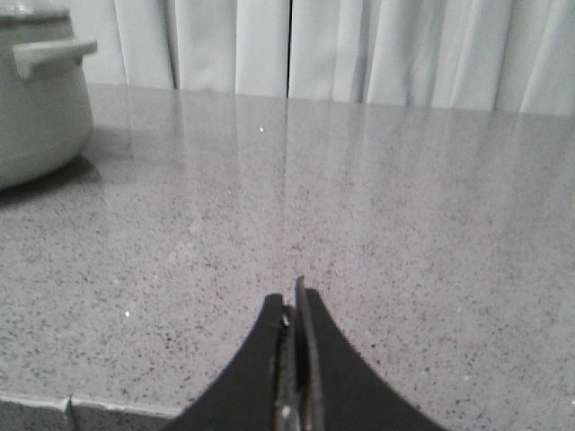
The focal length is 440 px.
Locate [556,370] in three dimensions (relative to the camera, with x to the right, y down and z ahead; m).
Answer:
(0.136, 0.083, 0.223)

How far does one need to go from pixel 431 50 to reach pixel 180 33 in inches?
15.88

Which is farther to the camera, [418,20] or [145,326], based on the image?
[418,20]

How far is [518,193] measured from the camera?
424mm

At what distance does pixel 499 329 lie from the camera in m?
0.249

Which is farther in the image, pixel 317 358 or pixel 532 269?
pixel 532 269

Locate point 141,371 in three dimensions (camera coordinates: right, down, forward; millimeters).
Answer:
(-68, 79, 212)

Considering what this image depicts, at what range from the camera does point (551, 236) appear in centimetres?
34.8

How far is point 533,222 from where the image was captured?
0.370 metres

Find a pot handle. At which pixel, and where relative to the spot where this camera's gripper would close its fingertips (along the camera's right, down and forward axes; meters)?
(48, 55), offset (-0.181, -0.145, 0.220)

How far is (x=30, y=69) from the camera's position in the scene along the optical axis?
339 mm

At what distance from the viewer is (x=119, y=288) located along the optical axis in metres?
0.268

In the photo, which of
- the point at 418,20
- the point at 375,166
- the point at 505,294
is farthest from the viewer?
the point at 418,20

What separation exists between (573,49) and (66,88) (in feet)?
2.265

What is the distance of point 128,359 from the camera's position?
0.218m

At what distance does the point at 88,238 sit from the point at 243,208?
0.393 ft

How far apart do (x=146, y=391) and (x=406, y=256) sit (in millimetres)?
193

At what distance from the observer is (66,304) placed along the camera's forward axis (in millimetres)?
254
